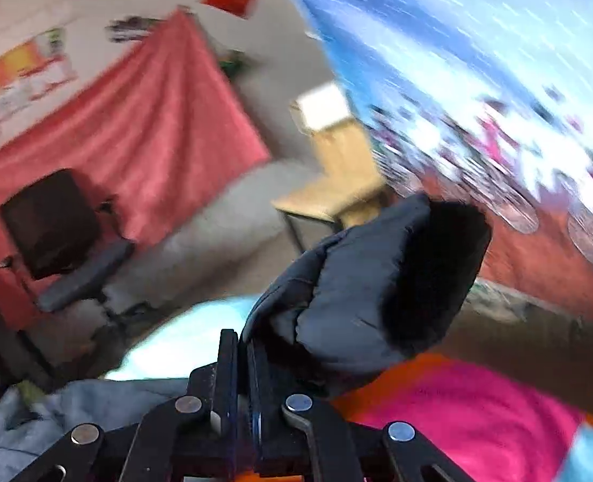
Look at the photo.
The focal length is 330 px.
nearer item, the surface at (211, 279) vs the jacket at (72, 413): jacket at (72, 413)
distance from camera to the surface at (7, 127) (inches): 47.1
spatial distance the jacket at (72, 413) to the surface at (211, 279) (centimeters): 152.6
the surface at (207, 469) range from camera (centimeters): 6.2
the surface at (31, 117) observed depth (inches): 49.9
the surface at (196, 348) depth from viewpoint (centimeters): 43.4
